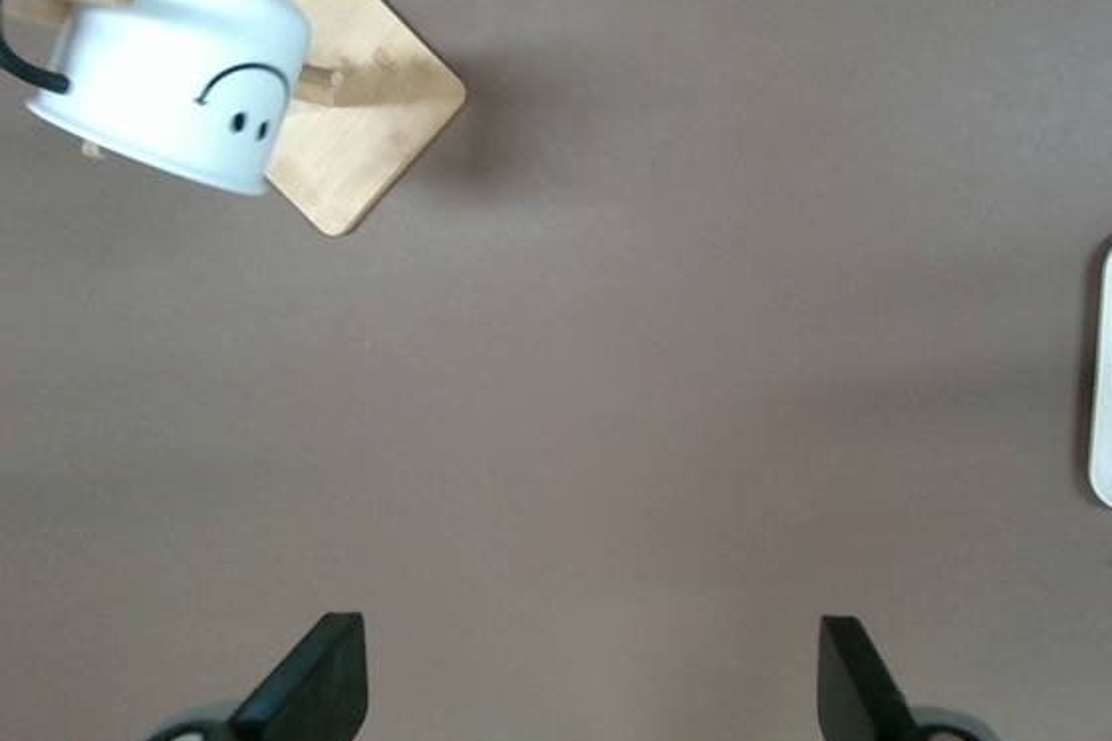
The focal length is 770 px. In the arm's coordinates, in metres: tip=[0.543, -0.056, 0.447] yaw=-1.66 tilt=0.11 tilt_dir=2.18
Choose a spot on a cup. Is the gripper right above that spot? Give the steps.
Cup: pixel (179, 78)
Going straight down, the gripper lands at: (677, 353)
Offset right in the picture ≈ -0.190 m
Offset up in the picture ≈ 0.159 m
Picture right, in the arm's axes = (cos(yaw), sin(yaw)) = (cos(-1.66), sin(-1.66)) = (-0.089, -0.996)
Picture up, in the arm's axes = (-sin(yaw), cos(yaw)) = (0.996, -0.089)
Move = offset right * picture right + offset up * picture up = -0.190 * (-0.089, -0.996) + 0.159 * (0.996, -0.089) = (0.175, 0.175) m
Target = tip + move = (0.543, -0.056) + (0.175, 0.175) = (0.718, 0.119) m
Distance to move = sqrt(0.175^2 + 0.175^2) = 0.247 m
Lined up (within 0.02 m)? 0.247 >= 0.02, so no
